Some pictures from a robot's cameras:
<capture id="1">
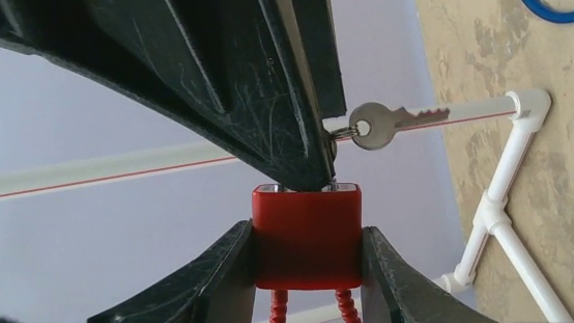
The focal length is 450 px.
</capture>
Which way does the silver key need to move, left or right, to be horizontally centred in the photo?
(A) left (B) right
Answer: (A)
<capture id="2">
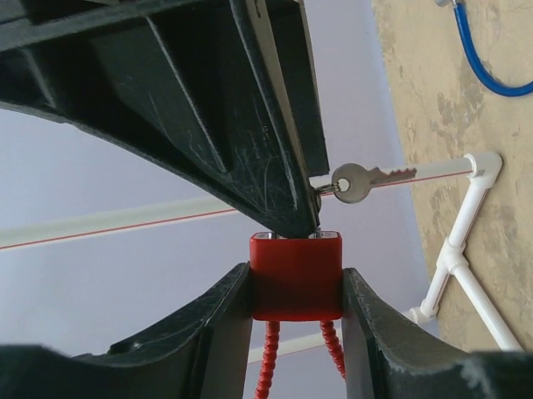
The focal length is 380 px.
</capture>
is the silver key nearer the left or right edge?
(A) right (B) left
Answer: (A)
